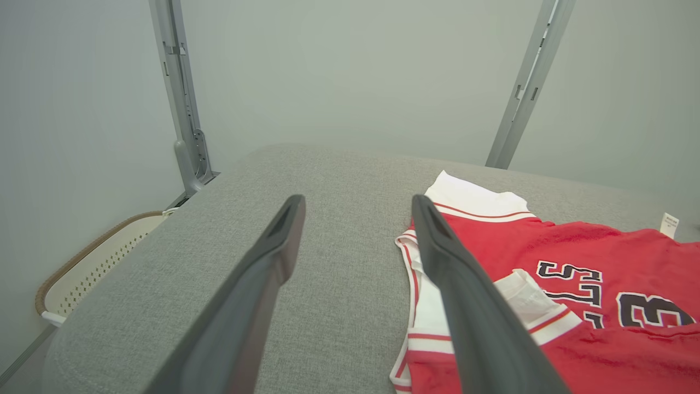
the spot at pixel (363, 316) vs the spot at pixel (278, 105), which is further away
the spot at pixel (278, 105)
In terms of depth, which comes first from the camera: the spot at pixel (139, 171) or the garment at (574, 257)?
the garment at (574, 257)
